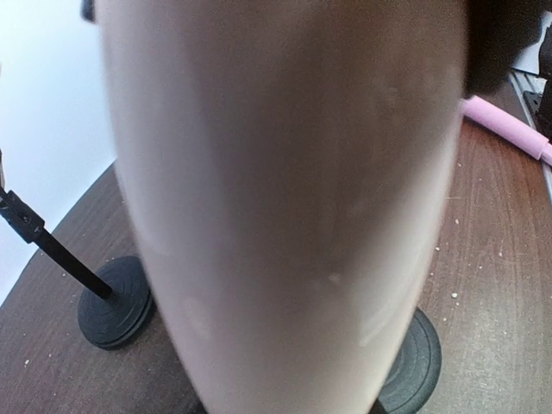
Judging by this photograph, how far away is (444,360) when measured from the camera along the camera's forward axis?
0.583 ft

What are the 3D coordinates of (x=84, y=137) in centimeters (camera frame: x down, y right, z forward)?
(-15.3, -39.0, 46.3)

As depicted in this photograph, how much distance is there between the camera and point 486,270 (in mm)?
213

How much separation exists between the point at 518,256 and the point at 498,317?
0.07 m

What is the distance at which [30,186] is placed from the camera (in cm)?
38.2

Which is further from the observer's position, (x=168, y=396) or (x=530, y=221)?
(x=530, y=221)

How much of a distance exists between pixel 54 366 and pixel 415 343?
14.99 inches

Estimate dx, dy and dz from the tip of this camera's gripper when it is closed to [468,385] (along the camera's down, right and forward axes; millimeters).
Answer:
(73, 136, 67)

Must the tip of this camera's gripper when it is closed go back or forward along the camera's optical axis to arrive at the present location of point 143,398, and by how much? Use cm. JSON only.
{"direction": "back", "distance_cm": 2.9}

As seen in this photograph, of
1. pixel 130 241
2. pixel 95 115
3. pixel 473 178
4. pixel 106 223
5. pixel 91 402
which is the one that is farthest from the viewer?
pixel 95 115

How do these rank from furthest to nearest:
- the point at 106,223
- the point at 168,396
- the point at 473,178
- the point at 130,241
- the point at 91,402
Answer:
the point at 106,223, the point at 130,241, the point at 473,178, the point at 91,402, the point at 168,396

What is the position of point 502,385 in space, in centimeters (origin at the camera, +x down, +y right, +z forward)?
(12.8, 16.5, 15.0)

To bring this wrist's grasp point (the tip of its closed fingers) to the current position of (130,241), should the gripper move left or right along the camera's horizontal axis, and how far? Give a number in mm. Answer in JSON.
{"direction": "left", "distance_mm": 198}

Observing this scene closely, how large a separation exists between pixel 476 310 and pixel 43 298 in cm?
51.8

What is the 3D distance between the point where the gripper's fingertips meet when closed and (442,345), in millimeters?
160

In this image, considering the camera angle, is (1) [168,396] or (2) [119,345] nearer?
(1) [168,396]

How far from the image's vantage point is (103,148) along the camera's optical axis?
50.7 centimetres

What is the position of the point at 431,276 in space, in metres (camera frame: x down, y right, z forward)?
(0.053, 0.128, 0.226)

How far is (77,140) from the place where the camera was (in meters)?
0.45

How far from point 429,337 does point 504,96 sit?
17.48 inches

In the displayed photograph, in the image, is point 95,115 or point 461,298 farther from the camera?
point 95,115

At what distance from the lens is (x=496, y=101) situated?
36.7 centimetres

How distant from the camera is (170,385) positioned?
0.08m

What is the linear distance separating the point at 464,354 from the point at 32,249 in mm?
628

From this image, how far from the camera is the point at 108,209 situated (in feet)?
1.31

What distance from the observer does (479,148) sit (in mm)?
308

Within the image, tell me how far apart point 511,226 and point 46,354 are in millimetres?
549
